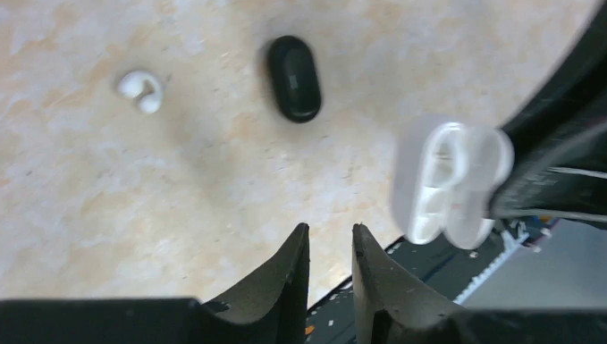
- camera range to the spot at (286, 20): 311 mm
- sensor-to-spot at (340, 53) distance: 337 mm
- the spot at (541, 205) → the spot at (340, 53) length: 213 mm
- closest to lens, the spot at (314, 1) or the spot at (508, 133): the spot at (508, 133)
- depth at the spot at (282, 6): 308 mm
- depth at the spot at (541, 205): 182 mm
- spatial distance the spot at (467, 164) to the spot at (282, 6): 207 mm
